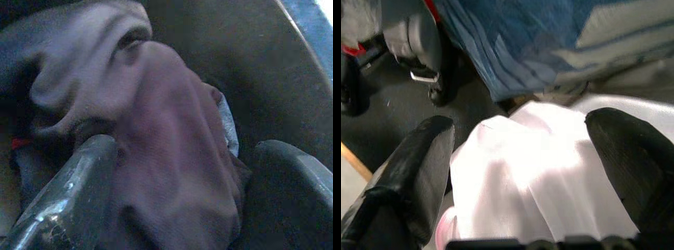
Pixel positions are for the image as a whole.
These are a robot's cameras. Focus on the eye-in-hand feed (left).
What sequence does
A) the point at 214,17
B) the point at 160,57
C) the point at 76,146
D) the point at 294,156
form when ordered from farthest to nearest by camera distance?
the point at 214,17 > the point at 160,57 > the point at 76,146 > the point at 294,156

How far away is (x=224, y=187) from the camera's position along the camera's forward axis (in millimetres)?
140

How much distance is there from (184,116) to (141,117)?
33mm

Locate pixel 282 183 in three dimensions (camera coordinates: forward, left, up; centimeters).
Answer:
(8.1, -4.3, -2.2)

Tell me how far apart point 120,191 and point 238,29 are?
0.631 ft

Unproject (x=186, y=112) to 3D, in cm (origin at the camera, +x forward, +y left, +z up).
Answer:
(13.8, -1.1, 0.9)

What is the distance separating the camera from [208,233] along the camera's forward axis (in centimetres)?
12.6

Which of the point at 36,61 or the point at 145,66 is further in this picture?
the point at 145,66

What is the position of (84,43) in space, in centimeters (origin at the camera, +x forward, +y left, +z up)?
(10.4, 4.3, 4.2)

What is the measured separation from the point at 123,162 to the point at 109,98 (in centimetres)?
3.3

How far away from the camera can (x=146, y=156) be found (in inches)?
4.48

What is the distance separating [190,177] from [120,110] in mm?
57

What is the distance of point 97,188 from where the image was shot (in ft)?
0.238

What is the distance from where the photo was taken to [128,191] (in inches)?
3.89

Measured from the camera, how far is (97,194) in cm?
7.2

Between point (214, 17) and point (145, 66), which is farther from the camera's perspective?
point (214, 17)

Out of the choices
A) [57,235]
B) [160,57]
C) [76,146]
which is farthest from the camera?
[160,57]

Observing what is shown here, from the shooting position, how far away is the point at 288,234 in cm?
7.5

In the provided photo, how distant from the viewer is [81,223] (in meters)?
0.062

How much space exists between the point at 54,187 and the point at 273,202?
8.2 centimetres

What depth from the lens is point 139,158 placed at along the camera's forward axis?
0.112 metres

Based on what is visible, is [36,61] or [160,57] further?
[160,57]
